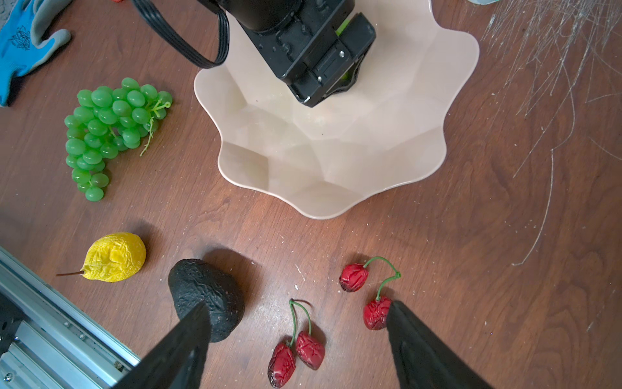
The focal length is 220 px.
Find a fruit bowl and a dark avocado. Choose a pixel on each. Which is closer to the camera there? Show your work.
Fruit bowl: at (325, 156), depth: about 24.6 cm
Dark avocado: at (199, 282), depth: about 21.8 cm
Comparison: 21.8 < 24.6
Closer to the camera: dark avocado
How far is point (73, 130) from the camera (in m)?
0.275
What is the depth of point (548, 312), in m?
0.201
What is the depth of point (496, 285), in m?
0.211
